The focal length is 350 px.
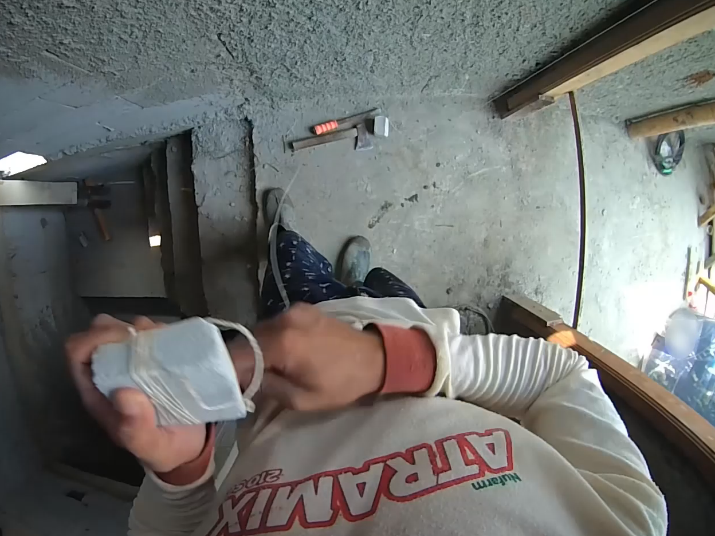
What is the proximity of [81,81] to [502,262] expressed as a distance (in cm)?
168.6

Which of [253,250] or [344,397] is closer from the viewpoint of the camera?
[344,397]

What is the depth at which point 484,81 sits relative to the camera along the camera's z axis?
1141 mm

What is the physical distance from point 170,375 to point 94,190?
256.1 cm

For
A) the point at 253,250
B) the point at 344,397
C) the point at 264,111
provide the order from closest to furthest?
the point at 344,397 < the point at 264,111 < the point at 253,250

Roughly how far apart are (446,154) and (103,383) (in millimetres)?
1435

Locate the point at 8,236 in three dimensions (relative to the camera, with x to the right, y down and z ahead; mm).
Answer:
(-2270, -222, 1463)

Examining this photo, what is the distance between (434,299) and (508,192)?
1.876 ft

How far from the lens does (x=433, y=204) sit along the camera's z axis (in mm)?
1403

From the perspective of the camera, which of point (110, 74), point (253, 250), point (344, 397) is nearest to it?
point (344, 397)

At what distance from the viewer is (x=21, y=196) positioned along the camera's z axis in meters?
1.254

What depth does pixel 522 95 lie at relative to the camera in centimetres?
115.2

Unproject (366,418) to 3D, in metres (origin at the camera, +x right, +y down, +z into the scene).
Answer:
(0.013, 0.129, 0.287)

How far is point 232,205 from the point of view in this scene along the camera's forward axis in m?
1.370

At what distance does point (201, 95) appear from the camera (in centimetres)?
105.7

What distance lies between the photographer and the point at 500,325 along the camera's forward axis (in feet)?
4.139

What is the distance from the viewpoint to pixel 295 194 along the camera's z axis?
1.354 m

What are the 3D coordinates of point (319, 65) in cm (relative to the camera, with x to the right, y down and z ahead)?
(-8.7, -62.6, 96.4)

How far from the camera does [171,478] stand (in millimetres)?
240

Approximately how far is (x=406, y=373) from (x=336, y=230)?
1.156 m

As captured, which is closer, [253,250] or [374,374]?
[374,374]

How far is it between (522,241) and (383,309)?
1201 millimetres

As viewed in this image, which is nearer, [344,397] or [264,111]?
[344,397]
